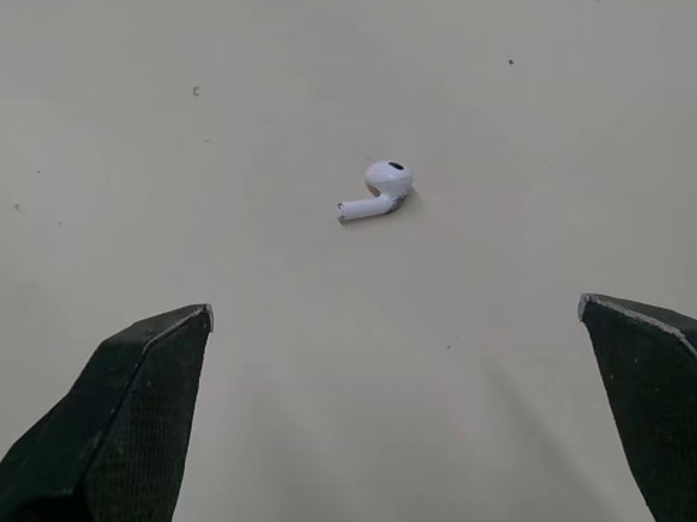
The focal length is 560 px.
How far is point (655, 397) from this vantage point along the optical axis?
0.077 meters

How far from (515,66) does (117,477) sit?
0.782 feet

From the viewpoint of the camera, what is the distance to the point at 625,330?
0.284ft

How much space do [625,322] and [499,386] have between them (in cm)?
8.7

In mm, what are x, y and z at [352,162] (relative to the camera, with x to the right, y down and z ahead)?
(1, -38, 213)

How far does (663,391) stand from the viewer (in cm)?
7.5

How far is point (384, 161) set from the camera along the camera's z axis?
0.668 ft

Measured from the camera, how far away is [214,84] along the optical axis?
0.728 feet

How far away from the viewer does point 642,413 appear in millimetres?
81

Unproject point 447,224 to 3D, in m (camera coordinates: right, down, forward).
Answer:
(0.037, -0.014, 0.207)

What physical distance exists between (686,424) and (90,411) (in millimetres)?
74

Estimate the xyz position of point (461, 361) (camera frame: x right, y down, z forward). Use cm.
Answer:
(3.6, 3.2, 17.6)

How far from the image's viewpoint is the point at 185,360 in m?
0.090

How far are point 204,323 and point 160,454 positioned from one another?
0.101 ft

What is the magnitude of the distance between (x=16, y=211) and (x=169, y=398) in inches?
5.78

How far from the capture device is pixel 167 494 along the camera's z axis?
7.8 centimetres

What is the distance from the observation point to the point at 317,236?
0.651 ft

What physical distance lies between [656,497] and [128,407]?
0.073m
